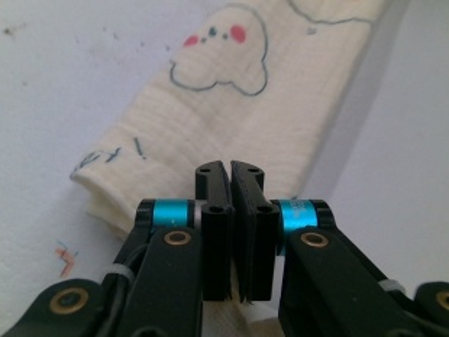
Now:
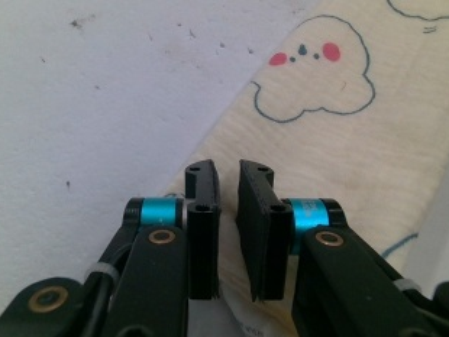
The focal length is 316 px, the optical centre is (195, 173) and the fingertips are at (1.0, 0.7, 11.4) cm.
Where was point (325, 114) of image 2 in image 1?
[232, 89]
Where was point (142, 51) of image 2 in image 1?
[69, 52]
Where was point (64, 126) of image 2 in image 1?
out of view
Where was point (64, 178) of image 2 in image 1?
out of view
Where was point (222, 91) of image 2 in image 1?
[140, 81]
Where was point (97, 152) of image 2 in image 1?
[22, 138]
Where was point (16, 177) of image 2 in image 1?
out of view
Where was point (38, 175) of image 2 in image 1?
out of view
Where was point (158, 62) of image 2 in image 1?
[83, 61]
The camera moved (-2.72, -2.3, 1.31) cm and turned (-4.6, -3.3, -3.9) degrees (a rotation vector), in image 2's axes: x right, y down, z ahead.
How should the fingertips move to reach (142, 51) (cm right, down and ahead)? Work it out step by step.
In image 1: (69, 52)
Lens distortion: small
Corrected for the turn = (69, 52) rotated by (4.6, 3.3, 3.9) degrees = (95, 17)
Shift in x = 95 - 142 = -47 px
Pixels from centre = 95 - 195 = -100 px
Depth = (focal length · move right - pixels from centre · move ahead) / shift = (316 · (-2.72) - (-100) · 1.31) / (-47) = (-859.52 - (-131)) / (-47) = -728.52 / (-47) = 15.5 cm
Right of the camera = (x - centre x) · depth / focal length = (142 - 195) · 15.5 / 316 = -2.6 cm
Down from the camera = (y - centre y) · depth / focal length = (51 - 173) · 15.5 / 316 = -6.0 cm
Offset = (right, down, depth) - fingertips = (-2.6, -6.0, 15.5) - (1.0, 0.7, 11.4) = (-3.6, -6.7, 4.1) cm
Would the fingertips close on that exact spot? no
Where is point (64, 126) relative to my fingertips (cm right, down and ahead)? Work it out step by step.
In image 1: out of view, so can't triangulate
Depth by eye ≈ 13.2 cm
Right of the camera = (x - centre x) · depth / focal length = (64 - 195) · 13.2 / 316 = -5.5 cm
Down from the camera = (y - centre y) · depth / focal length = (126 - 173) · 13.2 / 316 = -2.0 cm
Offset = (right, down, depth) - fingertips = (-5.5, -2.0, 13.2) - (1.0, 0.7, 11.4) = (-6.5, -2.7, 1.8) cm
Would the fingertips close on that exact spot? no
